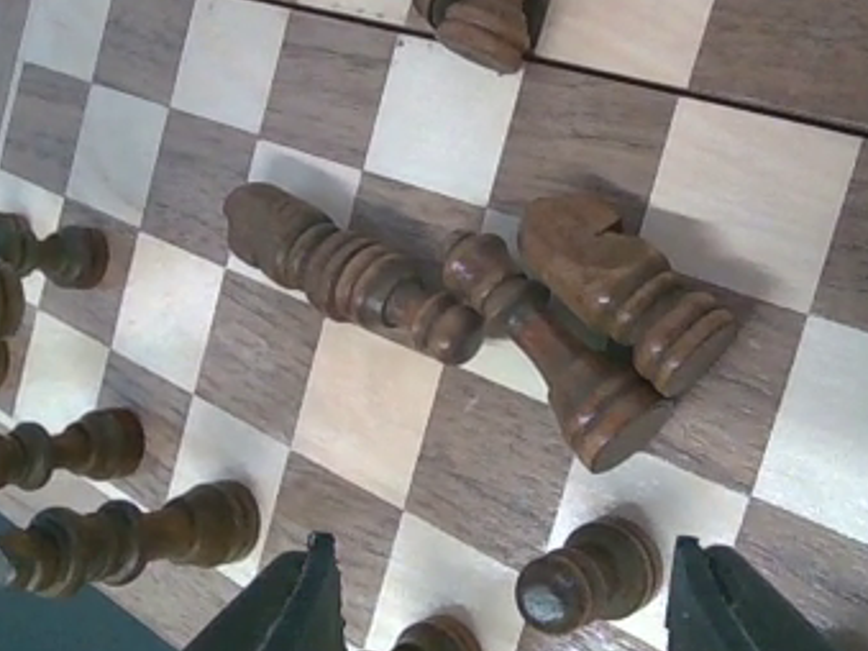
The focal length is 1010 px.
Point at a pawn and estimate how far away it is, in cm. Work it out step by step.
Location: (103, 447)
Opposite edges: (35, 423), (46, 486)
Apparent span = √((46 − 35)² + (486 − 423)²) = 64 px
Real span ≈ 1.4 cm
Depth = focal length × real span / apparent span = 1010 × 1.4 / 64 = 22.1 cm
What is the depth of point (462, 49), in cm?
17.6
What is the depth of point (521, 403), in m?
0.180
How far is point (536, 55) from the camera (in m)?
0.183
